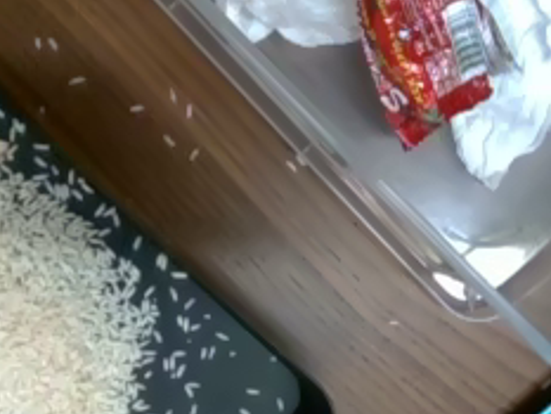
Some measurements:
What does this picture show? It shows rice on a dark surface next to a clear container of crumpled white material and a red wrapper, on a brown wood-grain surface.
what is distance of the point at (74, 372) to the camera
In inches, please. 13.7 inches.
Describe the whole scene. A pile of white rice grains lies on a dark surface with a rounded corner, and some grains have scattered onto the brown wood-grain surface beside it. A clear plastic container at the upper right holds a shiny red wrapper and crumpled white paper or tissue.
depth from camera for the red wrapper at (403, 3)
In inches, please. 12.6 inches.
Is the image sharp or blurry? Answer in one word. Blurry
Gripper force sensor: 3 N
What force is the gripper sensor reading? 3 N
